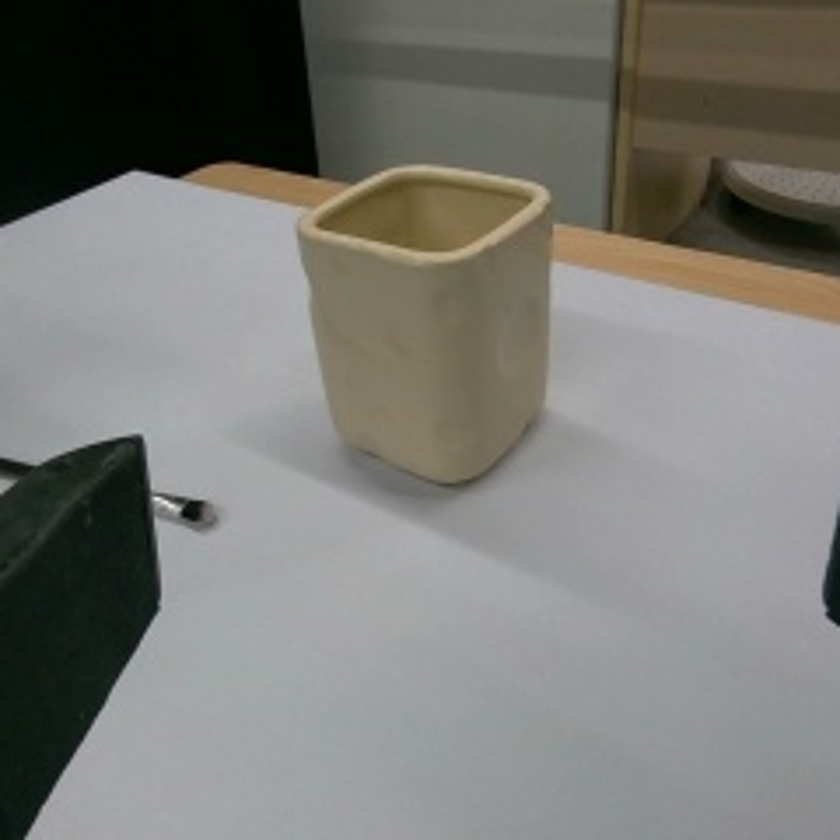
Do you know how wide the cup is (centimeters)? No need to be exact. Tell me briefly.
Roughly 9 centimetres.

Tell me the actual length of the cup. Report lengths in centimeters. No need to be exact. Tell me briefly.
Best guess, 13 centimetres.

